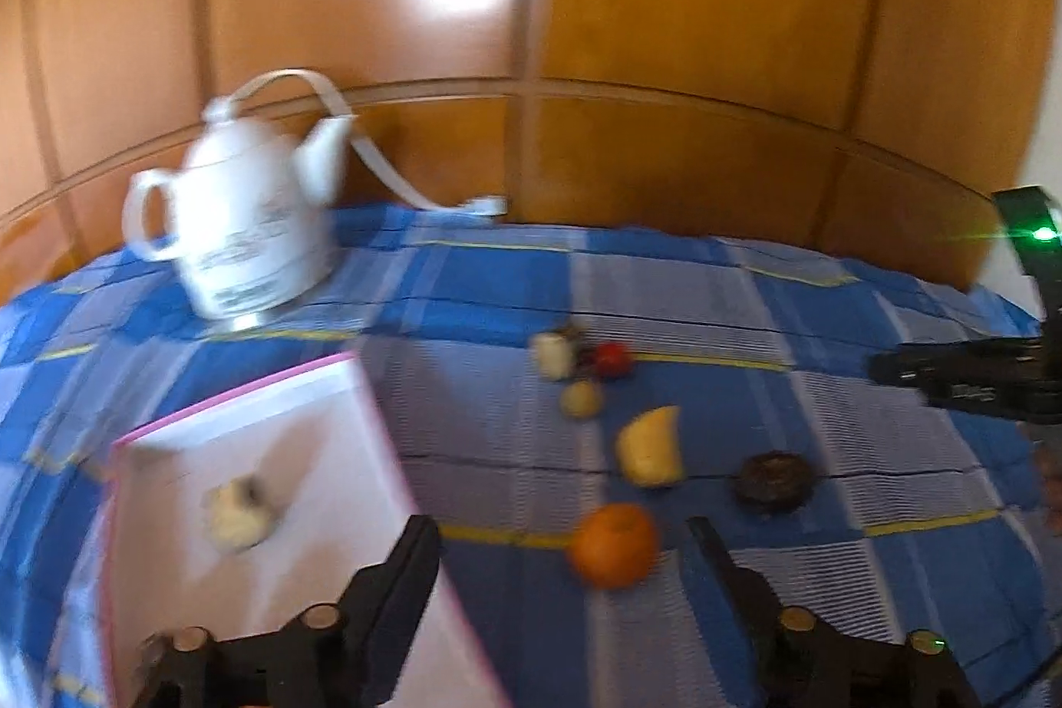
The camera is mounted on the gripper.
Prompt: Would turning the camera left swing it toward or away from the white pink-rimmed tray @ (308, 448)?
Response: toward

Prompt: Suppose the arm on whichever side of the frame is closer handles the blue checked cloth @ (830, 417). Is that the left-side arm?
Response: no

